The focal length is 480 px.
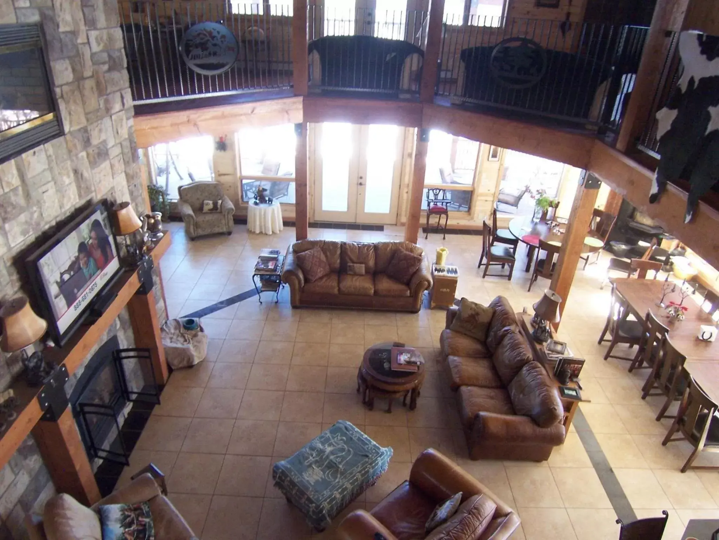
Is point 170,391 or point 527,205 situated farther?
point 527,205

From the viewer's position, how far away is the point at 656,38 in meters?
4.70

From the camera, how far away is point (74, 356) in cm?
357

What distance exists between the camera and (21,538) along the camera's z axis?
11.6ft

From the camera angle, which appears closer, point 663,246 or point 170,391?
point 170,391

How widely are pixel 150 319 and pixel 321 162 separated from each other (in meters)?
5.42

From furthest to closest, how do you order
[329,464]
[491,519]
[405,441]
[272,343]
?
1. [272,343]
2. [405,441]
3. [329,464]
4. [491,519]

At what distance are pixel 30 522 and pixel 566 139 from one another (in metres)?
6.43

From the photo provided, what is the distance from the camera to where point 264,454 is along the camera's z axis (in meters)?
5.03

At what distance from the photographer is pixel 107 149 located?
4.29 metres

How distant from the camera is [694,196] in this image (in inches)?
142

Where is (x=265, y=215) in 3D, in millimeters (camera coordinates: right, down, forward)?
(-1843, -1076, 9492)

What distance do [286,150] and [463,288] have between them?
4833mm

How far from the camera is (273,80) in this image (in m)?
7.92

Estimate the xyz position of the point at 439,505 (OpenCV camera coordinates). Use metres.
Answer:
(0.65, 1.91, 3.91)

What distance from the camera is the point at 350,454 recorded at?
14.7 feet

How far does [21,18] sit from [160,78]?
4.56 m

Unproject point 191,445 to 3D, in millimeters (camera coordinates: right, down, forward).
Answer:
(-1776, 1854, 5094)

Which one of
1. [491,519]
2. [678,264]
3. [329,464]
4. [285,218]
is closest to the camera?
[491,519]

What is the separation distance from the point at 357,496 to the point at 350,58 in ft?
19.8

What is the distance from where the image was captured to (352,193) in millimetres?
10094

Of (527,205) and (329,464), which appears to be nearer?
(329,464)

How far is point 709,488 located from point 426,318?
386cm
